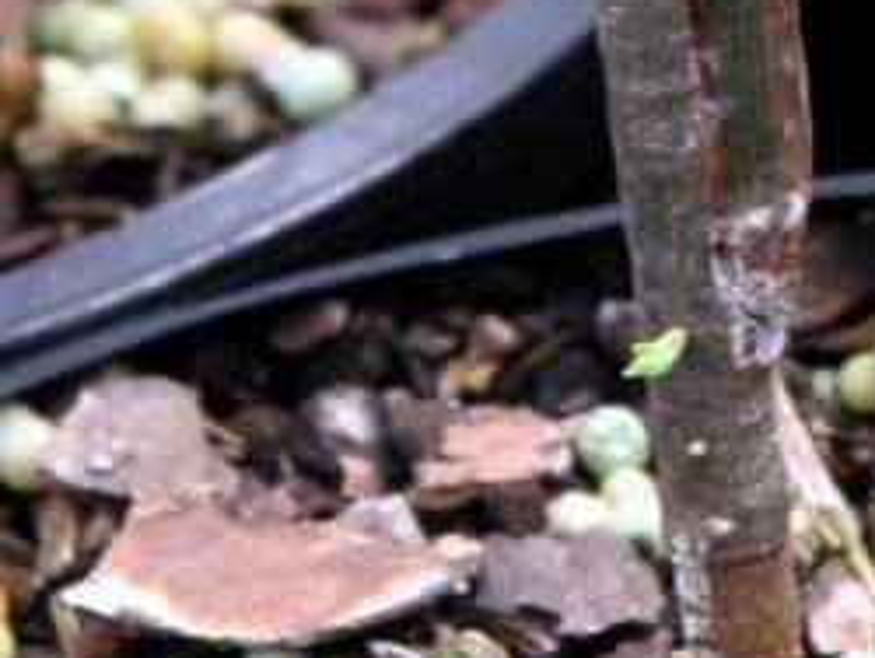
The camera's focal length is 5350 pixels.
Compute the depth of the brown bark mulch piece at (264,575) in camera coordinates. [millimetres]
The depth is 322 millimetres.

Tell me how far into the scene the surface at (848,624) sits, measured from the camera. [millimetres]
The camera is 320 millimetres from the surface at (848,624).

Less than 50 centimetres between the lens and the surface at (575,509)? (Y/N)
Y

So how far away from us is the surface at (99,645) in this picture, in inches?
It's about 13 inches away.

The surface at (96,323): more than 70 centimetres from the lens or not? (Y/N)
N

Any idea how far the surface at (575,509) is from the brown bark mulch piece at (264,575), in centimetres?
My estimate is 2 centimetres.

